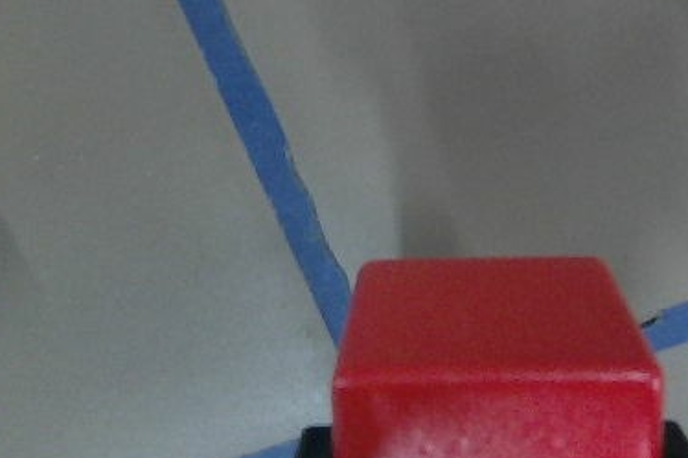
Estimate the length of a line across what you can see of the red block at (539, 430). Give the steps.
Real span ≈ 4.9 cm
Edge pixels: (333, 430), (661, 430)
Apparent span = 661 − 333 = 328 px
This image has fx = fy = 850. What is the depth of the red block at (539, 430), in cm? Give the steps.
Distance from the camera = focal length × real span ÷ apparent span = 850 × 4.9 ÷ 328 = 12.7 cm
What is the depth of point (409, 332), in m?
0.140
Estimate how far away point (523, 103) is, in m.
0.190
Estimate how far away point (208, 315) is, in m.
0.207
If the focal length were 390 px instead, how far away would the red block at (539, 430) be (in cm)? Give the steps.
Distance from the camera = focal length × real span ÷ apparent span = 390 × 4.9 ÷ 328 = 5.8 cm
